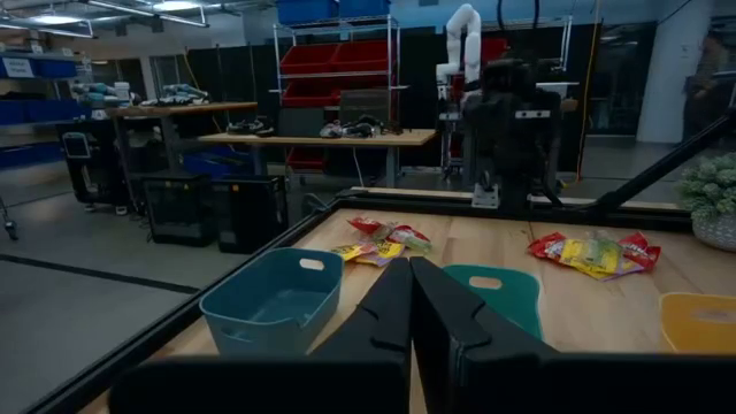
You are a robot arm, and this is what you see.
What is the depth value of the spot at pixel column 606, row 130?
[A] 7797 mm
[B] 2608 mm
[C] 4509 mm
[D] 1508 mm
C

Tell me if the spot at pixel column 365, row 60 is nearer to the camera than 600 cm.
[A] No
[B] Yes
B

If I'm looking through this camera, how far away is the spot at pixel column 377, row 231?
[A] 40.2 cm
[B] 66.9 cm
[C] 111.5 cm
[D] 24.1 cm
B

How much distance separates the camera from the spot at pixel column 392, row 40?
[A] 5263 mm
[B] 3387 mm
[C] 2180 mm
B

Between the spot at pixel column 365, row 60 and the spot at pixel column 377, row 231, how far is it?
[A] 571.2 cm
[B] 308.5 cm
B

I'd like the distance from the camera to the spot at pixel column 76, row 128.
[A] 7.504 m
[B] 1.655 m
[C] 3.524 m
C

